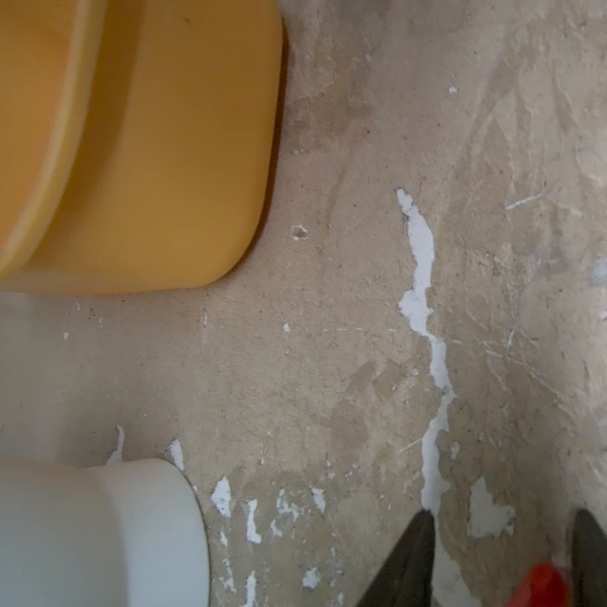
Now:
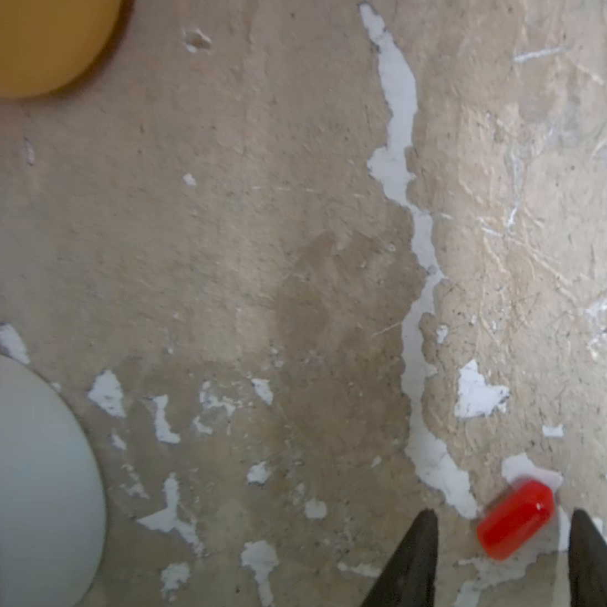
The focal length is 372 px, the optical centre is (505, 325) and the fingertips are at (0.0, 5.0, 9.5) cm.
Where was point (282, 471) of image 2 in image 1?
[327, 578]
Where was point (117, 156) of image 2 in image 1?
[248, 316]
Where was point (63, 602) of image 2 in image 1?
out of view
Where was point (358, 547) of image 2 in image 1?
out of view
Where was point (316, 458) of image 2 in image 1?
[353, 569]
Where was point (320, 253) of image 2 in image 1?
[363, 379]
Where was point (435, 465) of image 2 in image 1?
[450, 588]
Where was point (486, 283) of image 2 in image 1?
[491, 401]
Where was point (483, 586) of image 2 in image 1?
out of view
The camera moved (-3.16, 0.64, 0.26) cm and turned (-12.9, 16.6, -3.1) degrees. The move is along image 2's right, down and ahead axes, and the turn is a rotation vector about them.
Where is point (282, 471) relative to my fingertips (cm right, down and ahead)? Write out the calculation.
In image 1: (327, 578)
Lens distortion: small
Without the rotation = (327, 578) rotated by (12.9, -16.6, 3.1) degrees = (191, 493)
Parallax in x = 191 - 282 = -91 px
Pixels from centre = 191 - 505 = -314 px
Depth = (focal length * move right - pixels from centre * move ahead) / parallax = (372 * (-3.16) - (-314) * 0.26) / (-91) = (-1175.52 - (-81.64)) / (-91) = -1093.88 / (-91) = 12.0 cm
Right of the camera ≈ -7.2 cm
Down from the camera ≈ 4.4 cm
Offset = (right, down, depth) - fingertips = (-7.2, 4.4, 12.0) - (0.0, 5.0, 9.5) = (-7.2, -0.6, 2.5) cm
Between the fingers? no
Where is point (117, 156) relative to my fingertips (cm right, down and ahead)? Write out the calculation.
In image 1: (248, 316)
Lens distortion: small
Without the rotation = (248, 316) rotated by (12.9, -16.6, 3.1) degrees = (27, 189)
Parallax in x = 27 - 117 = -90 px
Pixels from centre = 27 - 505 = -478 px
Depth = (focal length * move right - pixels from centre * move ahead) / parallax = (372 * (-3.16) - (-478) * 0.26) / (-90) = (-1175.52 - (-124.28)) / (-90) = -1051.24 / (-90) = 11.7 cm
Right of the camera ≈ -12.2 cm
Down from the camera ≈ -5.0 cm
Offset = (right, down, depth) - fingertips = (-12.2, -5.0, 11.7) - (0.0, 5.0, 9.5) = (-12.2, -10.0, 2.2) cm
Between the fingers? no
